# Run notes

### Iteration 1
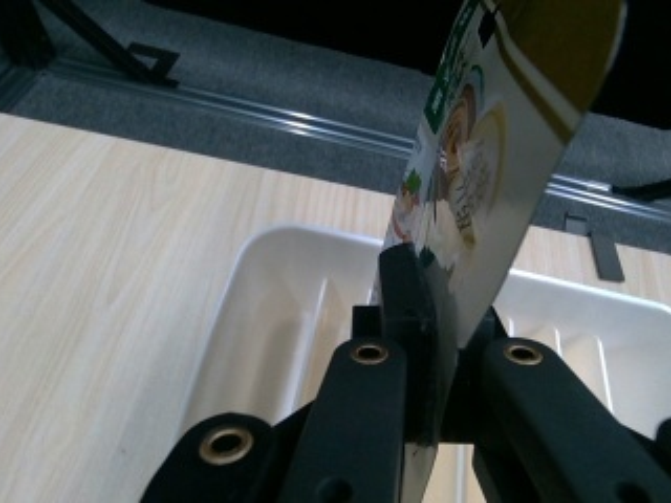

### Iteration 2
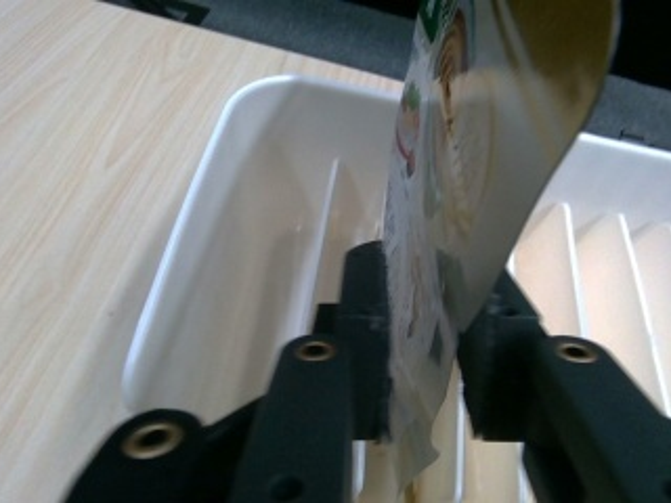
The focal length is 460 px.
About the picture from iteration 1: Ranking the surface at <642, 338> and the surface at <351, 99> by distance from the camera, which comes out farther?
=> surface at <351, 99>
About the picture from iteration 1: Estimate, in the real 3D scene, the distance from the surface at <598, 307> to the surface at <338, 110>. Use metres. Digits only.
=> 1.287
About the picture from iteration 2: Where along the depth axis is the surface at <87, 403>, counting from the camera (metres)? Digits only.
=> 0.195
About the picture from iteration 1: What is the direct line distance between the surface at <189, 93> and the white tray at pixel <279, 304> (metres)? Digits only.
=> 1.287
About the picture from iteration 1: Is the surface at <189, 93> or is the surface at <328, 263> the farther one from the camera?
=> surface at <189, 93>
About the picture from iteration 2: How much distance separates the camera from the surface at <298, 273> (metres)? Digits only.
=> 0.229
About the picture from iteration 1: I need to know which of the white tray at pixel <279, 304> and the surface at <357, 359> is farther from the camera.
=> white tray at pixel <279, 304>
